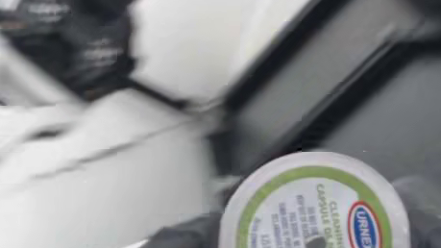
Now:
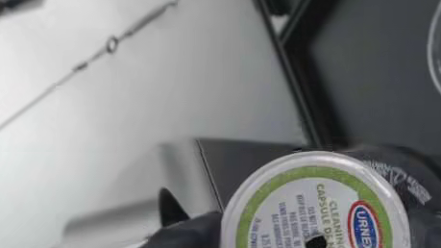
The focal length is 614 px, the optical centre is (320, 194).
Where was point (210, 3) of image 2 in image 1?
[168, 151]
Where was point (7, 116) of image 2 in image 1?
out of view
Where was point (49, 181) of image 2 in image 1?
out of view
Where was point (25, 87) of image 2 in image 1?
out of view
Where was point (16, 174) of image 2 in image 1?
out of view
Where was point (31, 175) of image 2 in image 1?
out of view
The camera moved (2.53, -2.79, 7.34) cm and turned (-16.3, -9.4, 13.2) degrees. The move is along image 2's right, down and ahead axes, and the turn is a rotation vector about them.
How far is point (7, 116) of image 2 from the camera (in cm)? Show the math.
Same point in image 1: out of view, so can't triangulate
Depth: about 66.0 cm
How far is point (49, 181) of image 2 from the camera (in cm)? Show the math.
Same point in image 1: out of view, so can't triangulate
Depth: about 65.9 cm
